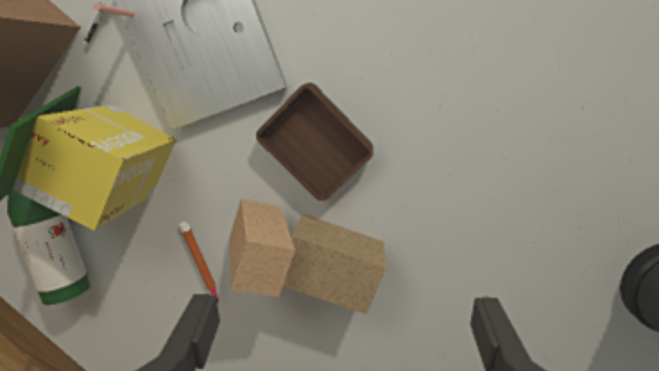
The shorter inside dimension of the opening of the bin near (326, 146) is 0.064 m.
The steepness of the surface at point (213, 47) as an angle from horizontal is 0 deg.
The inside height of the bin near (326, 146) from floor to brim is 0.019 m.
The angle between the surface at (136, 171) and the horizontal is 90 deg.
